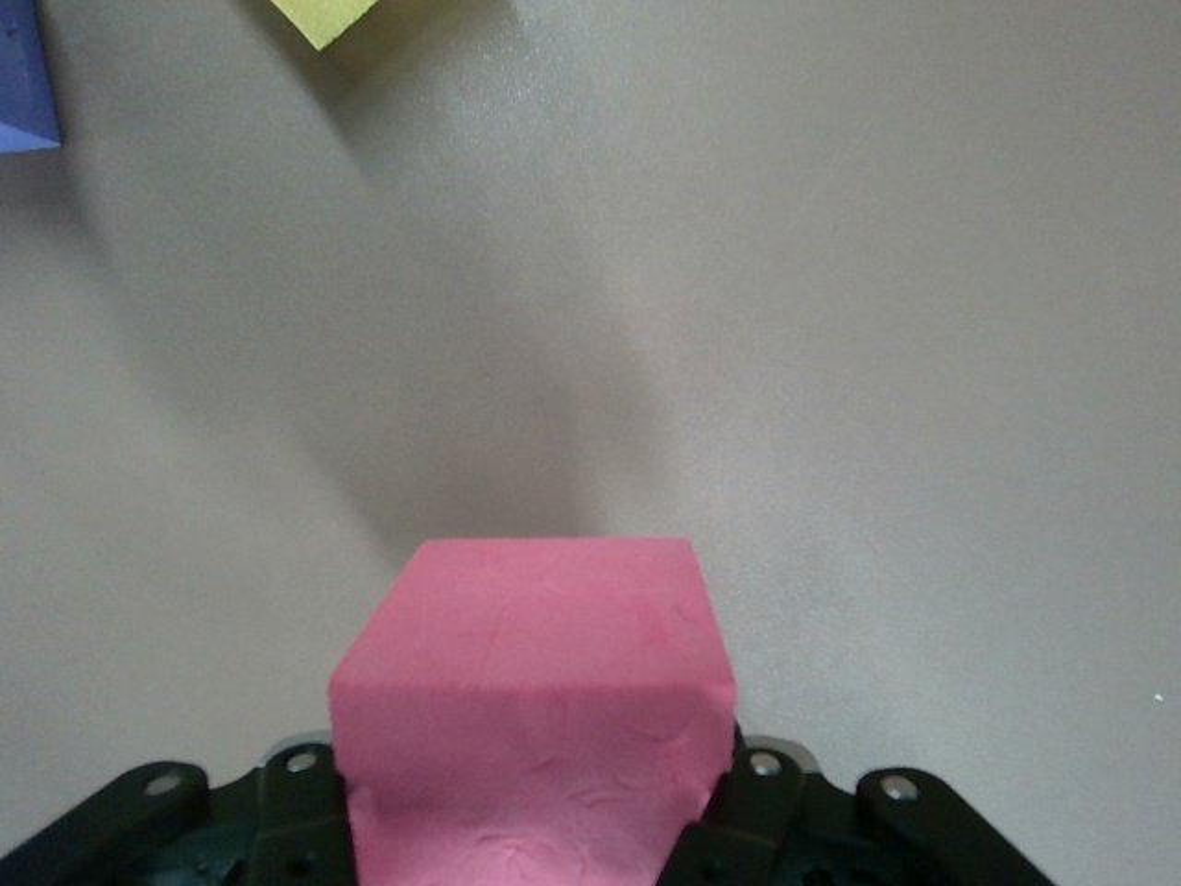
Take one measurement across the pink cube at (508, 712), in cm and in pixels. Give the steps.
True span ≈ 5.9 cm
Opposite edges: (331, 712), (733, 712)
Span in pixels = 733 - 331 = 402 px
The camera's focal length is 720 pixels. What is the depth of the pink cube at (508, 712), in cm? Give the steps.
Depth = focal length * true span / span in pixels = 720 * 5.9 / 402 = 10.6 cm
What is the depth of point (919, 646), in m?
0.231
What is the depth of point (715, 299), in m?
0.215
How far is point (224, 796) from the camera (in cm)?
11.3
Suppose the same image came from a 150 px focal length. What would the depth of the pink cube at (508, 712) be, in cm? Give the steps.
Depth = focal length * true span / span in pixels = 150 * 5.9 / 402 = 2.2 cm
